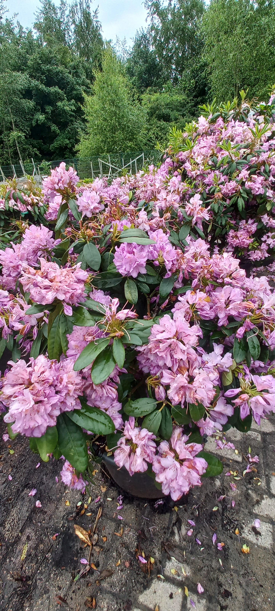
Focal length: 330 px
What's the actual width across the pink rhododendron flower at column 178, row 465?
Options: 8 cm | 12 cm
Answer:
12 cm
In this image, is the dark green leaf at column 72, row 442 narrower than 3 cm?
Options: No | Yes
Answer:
No
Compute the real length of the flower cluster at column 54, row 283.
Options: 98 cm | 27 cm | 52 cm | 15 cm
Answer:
15 cm
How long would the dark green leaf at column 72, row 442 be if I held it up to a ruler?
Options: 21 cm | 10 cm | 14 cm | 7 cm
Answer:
14 cm
